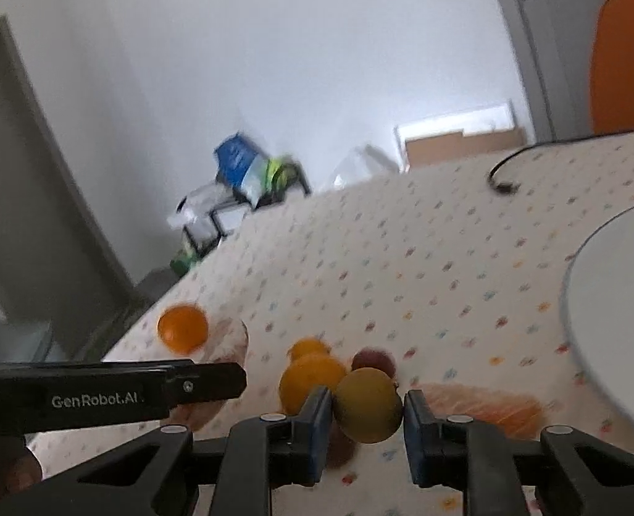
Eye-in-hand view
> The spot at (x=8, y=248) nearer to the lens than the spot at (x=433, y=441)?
no
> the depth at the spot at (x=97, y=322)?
2.58 m
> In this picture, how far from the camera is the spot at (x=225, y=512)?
0.06 m
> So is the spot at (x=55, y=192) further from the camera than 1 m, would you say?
yes
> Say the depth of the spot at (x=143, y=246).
2.73 m
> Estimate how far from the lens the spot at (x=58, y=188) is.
2.42 m
